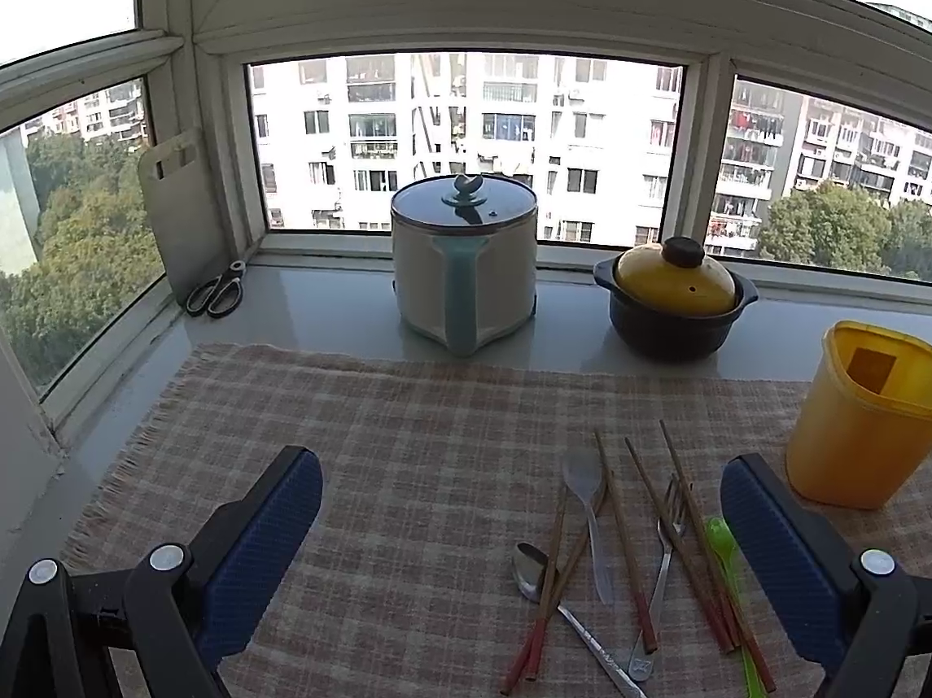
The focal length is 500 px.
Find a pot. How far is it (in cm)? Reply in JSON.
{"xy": [462, 231], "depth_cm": 48.9}
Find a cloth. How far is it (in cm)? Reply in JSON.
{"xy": [385, 642], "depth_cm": 28.6}
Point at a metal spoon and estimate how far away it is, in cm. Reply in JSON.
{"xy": [584, 473], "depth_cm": 42.1}
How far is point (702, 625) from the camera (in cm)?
29.9
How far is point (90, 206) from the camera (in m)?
0.457
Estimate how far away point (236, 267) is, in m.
0.683
